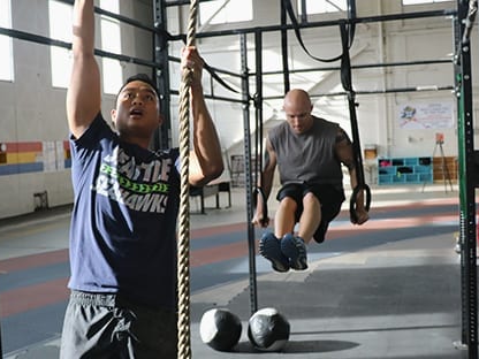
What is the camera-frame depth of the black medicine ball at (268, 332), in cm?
394.1
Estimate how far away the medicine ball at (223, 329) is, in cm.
400.8
